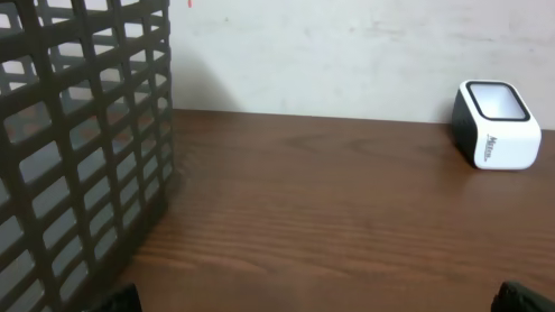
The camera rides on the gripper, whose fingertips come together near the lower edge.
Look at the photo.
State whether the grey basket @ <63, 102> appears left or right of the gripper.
left
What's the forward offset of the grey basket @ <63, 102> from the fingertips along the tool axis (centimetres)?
13.6 cm
